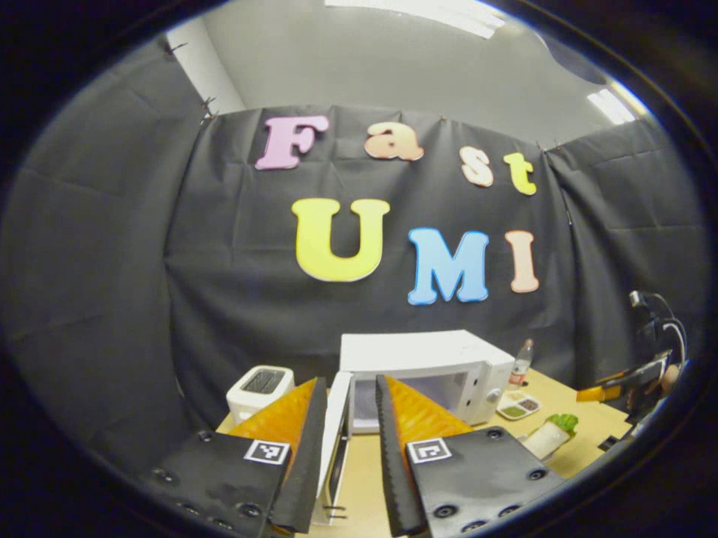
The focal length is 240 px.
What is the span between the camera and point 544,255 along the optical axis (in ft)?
3.102

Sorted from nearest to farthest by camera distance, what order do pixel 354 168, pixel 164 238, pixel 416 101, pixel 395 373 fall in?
pixel 395 373, pixel 164 238, pixel 354 168, pixel 416 101

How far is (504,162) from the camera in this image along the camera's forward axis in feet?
3.187

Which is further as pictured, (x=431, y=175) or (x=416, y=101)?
(x=416, y=101)

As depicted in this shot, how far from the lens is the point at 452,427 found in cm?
7.5

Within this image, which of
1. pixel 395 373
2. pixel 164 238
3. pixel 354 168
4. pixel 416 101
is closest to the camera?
pixel 395 373

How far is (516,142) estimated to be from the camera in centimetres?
100.3

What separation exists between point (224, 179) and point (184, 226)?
0.852 ft

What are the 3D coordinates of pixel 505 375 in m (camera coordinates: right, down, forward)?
(0.381, 0.306, 0.472)

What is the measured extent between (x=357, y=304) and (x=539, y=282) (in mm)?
905

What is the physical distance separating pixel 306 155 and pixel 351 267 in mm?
553

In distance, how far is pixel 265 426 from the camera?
7.8 cm

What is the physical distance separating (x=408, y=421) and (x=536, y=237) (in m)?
1.260

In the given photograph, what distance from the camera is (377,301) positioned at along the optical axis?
846 millimetres

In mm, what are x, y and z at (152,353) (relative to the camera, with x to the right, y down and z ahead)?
(-700, 325, 531)

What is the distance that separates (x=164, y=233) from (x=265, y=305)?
1.647 ft

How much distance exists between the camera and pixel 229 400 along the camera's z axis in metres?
0.398

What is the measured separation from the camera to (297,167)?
0.843 meters

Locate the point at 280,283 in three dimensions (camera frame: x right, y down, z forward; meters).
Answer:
(-0.266, 0.056, 0.781)

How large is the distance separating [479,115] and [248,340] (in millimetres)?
2767

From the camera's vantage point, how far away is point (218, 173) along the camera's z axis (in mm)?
771

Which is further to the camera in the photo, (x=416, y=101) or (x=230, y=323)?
(x=416, y=101)

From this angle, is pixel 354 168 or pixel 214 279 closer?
pixel 214 279
